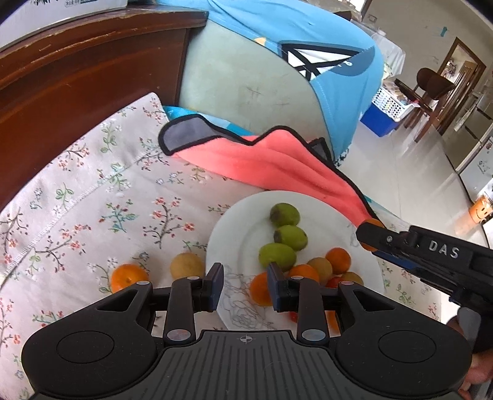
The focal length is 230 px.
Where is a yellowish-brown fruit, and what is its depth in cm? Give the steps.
Location: (187, 264)
Edge pixels: (169, 266), (204, 264)
Span in the image = sqrt((204 - 169)^2 + (266 - 264)^2) = 35 px
Real span: about 3.0 cm
Distance = focal length * real span / span in the image = 230 * 3.0 / 35 = 19.7 cm
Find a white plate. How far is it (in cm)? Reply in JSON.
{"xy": [243, 230], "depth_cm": 23.6}
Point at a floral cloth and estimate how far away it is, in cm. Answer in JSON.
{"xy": [112, 202], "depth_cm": 22.0}
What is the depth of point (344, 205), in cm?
29.8
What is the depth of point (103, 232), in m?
0.195
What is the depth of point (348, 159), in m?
1.102
